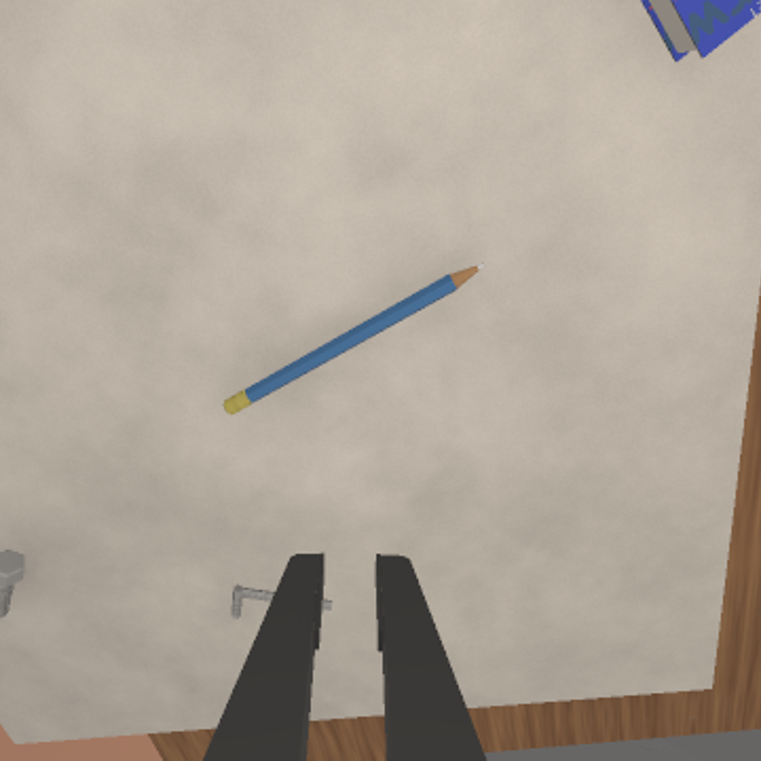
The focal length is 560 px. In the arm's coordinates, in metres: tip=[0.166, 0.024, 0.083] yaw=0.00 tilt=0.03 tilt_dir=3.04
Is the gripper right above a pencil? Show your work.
Pencil: pixel (349, 339)
Going straight down, the gripper lands at: (361, 371)
Gap right in the image ≈ -0.005 m
Gap up in the image ≈ 0.017 m
Image right, in the arm's axes = (cos(yaw), sin(yaw)) = (cos(0.00), sin(0.00)) = (1.000, 0.000)
Image up, in the arm's axes = (-sin(yaw), cos(yaw)) = (0.000, 1.000)
Move = gap right · image right + gap up · image up = -0.005 · (1.000, 0.000) + 0.017 · (0.000, 1.000) = (-0.005, 0.017) m
New position = tip + move = (0.166, 0.024) + (-0.005, 0.017) = (0.161, 0.041) m
Distance to move = √((-0.005)² + 0.017²) = 0.018 m
Lined up (within 0.02 m)? 0.018 < 0.02, so yes
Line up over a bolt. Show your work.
Bolt: pixel (3, 580)
Going straight down, the gripper lands at: (361, 371)
Gap right in the image ≈ -0.176 m
Gap up in the image ≈ -0.113 m
Image right, in the arm's axes = (cos(yaw), sin(yaw)) = (cos(0.00), sin(0.00)) = (1.000, 0.000)
Image up, in the arm's axes = (-sin(yaw), cos(yaw)) = (0.000, 1.000)
Move = gap right · image right + gap up · image up = -0.176 · (1.000, 0.000) + (-0.113) · (0.000, 1.000) = (-0.176, -0.113) m
New position = tip + move = (0.166, 0.024) + (-0.176, -0.113) = (-0.010, -0.089) m
Distance to move = √((-0.176)² + (-0.113)²) = 0.209 m
Lined up already (within 0.02 m)? 0.209 ≥ 0.02, so no
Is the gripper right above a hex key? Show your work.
Hex key: pixel (256, 595)
Going straight down, the gripper lands at: (361, 371)
Gap right in the image ≈ -0.052 m
Gap up in the image ≈ -0.128 m
Image right, in the arm's axes = (cos(yaw), sin(yaw)) = (cos(0.00), sin(0.00)) = (1.000, 0.000)
Image up, in the arm's axes = (-sin(yaw), cos(yaw)) = (0.000, 1.000)
Move = gap right · image right + gap up · image up = -0.052 · (1.000, 0.000) + (-0.128) · (0.000, 1.000) = (-0.052, -0.128) m
New position = tip + move = (0.166, 0.024) + (-0.052, -0.128) = (0.114, -0.104) m
Distance to move = √((-0.052)² + (-0.128)²) = 0.138 m
Lined up (within 0.02 m)? 0.138 ≥ 0.02, so no
